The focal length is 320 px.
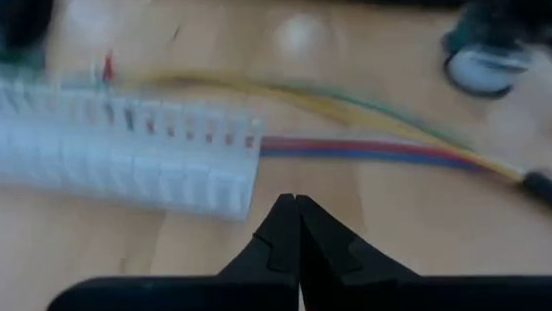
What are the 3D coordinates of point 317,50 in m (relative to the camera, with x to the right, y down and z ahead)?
(0.043, -0.108, 0.332)

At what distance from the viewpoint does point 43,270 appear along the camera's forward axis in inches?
6.87

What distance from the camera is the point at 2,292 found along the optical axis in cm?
16.6

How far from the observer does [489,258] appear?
0.202 meters

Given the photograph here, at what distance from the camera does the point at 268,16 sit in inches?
14.44

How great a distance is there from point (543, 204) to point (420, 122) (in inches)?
4.06

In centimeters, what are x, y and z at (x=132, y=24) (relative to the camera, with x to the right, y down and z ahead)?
(-15.2, -13.8, 33.5)

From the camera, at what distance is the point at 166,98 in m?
0.268

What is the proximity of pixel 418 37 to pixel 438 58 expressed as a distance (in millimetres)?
40

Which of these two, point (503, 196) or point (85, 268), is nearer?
point (85, 268)

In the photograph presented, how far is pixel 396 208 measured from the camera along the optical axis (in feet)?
0.721

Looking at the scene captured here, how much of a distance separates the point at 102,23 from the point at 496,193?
1.288ft

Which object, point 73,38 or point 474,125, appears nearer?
point 474,125

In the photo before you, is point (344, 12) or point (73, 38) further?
point (344, 12)

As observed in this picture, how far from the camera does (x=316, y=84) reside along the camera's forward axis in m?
0.296

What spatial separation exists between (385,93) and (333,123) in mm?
68

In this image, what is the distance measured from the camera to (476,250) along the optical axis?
0.205 metres
